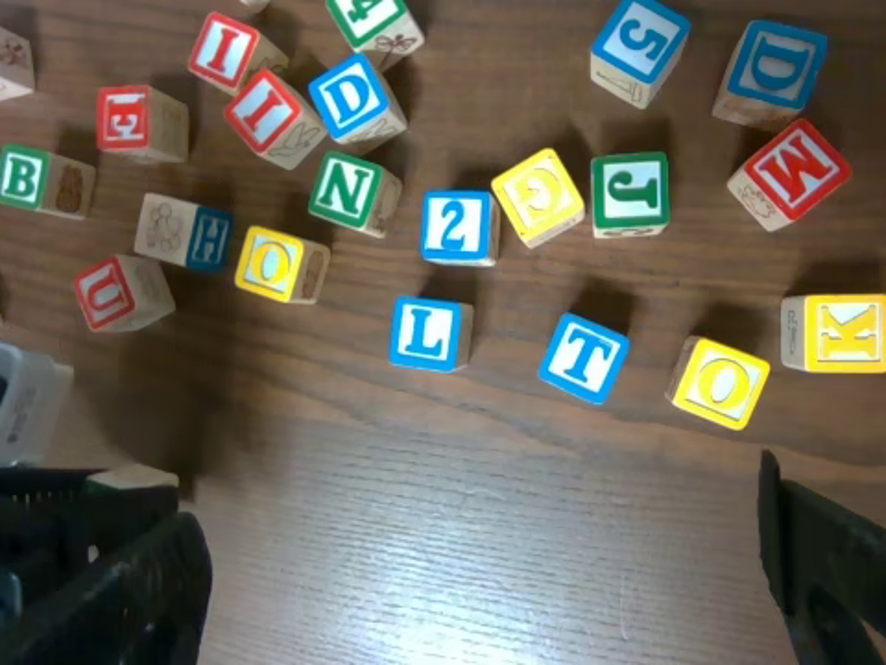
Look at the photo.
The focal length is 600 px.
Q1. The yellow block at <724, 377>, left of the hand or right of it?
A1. right

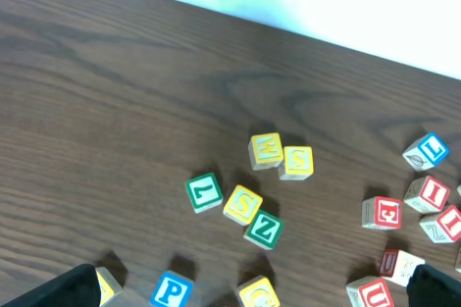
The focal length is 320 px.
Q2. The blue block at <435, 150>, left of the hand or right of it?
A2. right

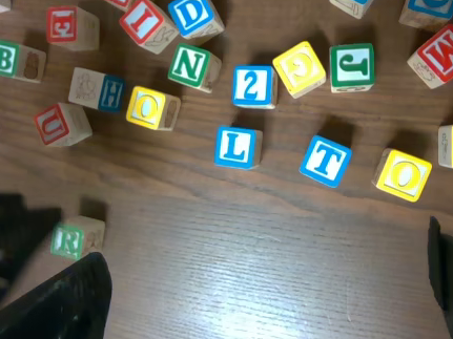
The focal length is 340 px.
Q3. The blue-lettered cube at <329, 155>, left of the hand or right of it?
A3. right

